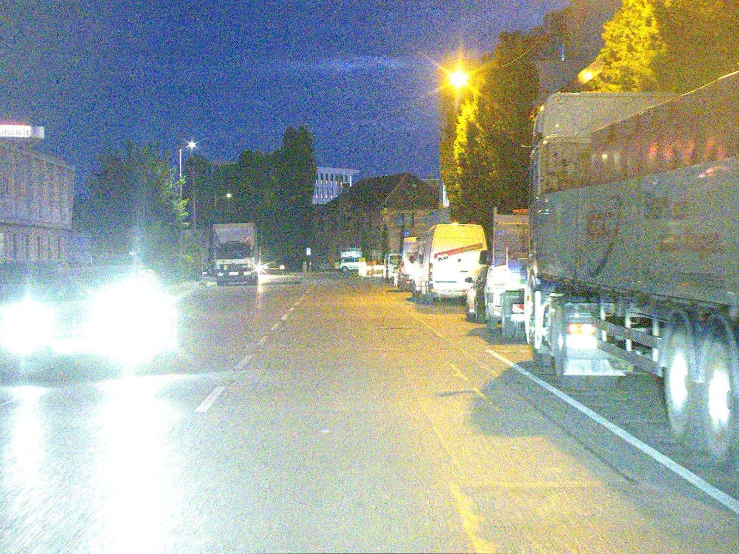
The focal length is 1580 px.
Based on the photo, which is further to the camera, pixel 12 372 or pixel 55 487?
pixel 12 372

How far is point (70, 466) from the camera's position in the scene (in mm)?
11372

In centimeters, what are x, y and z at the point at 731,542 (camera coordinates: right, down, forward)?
(197, 144, 863)

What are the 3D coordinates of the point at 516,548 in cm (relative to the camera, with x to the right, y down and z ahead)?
(78, 144, 842)

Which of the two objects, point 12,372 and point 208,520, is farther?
point 12,372

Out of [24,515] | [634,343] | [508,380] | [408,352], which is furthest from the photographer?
[408,352]

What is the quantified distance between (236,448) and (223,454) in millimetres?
490

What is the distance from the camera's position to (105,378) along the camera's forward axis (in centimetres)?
2002

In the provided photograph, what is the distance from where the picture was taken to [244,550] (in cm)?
819

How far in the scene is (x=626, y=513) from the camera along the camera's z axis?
9512 millimetres

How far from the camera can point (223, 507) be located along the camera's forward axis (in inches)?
376

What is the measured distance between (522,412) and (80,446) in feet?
15.2

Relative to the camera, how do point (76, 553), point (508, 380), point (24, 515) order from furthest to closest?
point (508, 380) > point (24, 515) > point (76, 553)

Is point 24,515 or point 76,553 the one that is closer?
point 76,553

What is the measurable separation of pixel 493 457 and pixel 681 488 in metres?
1.91

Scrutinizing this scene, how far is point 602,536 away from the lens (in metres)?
8.80

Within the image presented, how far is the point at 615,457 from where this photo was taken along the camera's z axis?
12032 millimetres

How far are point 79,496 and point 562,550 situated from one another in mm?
3225

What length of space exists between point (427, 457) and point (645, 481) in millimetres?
1893

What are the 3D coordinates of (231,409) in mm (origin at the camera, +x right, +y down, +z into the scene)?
(-1350, 1285, 15427)

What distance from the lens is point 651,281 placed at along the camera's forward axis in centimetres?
1396

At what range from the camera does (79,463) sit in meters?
11.5

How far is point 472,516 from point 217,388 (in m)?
8.84
